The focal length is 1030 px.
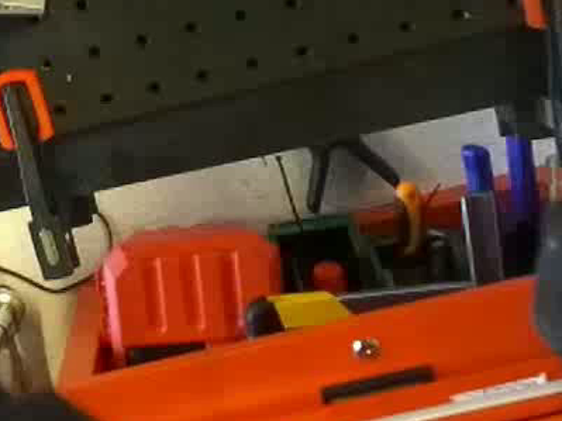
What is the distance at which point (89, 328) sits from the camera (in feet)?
3.931

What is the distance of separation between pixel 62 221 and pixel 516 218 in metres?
0.775

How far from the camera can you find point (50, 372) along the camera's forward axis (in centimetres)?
135.7

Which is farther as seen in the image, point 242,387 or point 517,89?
point 242,387

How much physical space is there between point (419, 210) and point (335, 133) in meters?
0.742

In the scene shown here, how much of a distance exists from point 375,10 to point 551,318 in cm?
39.6

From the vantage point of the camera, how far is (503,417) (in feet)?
2.863

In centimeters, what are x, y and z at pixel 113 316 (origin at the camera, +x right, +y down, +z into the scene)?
(-18.6, 11.8, 114.2)

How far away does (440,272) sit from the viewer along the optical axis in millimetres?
1271

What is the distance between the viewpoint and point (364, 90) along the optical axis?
1.849ft

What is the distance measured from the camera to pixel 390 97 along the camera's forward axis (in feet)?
1.860

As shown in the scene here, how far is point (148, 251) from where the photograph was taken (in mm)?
1142

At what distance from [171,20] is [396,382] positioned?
1.655ft

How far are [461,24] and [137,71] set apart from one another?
6.60 inches

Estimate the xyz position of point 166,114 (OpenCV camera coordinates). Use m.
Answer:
(-0.061, -0.051, 0.552)

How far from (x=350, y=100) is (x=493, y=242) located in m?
0.630

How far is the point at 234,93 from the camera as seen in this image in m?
0.552

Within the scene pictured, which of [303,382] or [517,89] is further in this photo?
[303,382]

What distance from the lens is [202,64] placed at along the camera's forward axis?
54.5cm

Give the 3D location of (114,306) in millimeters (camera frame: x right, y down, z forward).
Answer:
(-183, 106, 1135)
